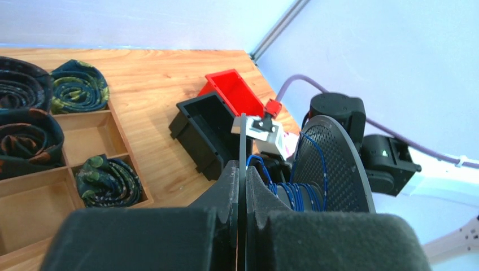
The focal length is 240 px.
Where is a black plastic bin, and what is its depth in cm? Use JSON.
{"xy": [203, 114], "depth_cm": 58.7}
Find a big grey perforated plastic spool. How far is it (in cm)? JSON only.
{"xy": [349, 199], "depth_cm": 13.6}
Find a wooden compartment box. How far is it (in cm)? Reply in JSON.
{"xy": [40, 199], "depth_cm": 33.0}
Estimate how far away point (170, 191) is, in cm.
45.3
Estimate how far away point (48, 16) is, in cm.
41.1
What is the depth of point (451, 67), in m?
0.639
